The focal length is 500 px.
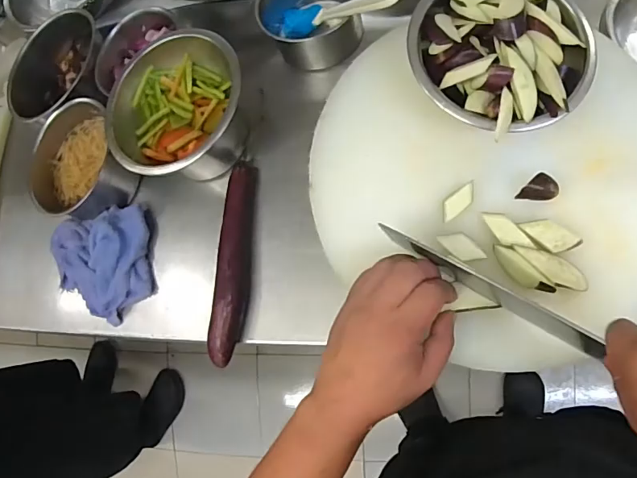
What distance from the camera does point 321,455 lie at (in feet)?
1.085

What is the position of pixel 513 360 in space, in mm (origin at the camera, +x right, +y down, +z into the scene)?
(171, 108, 406)

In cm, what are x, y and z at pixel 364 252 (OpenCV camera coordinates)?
(3.8, 1.1, 41.1)

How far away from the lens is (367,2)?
0.456 metres

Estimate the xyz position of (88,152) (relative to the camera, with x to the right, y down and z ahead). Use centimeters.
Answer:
(-29.3, -10.8, 56.4)

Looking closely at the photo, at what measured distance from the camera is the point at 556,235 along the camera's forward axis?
379 millimetres

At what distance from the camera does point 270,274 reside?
547 mm

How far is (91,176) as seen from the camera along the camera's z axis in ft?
1.863

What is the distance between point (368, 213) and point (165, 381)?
1144mm

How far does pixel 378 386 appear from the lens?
0.337 meters

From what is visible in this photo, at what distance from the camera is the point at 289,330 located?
1.731 ft

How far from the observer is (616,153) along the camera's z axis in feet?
1.255

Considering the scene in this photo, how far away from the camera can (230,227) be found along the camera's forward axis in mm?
532
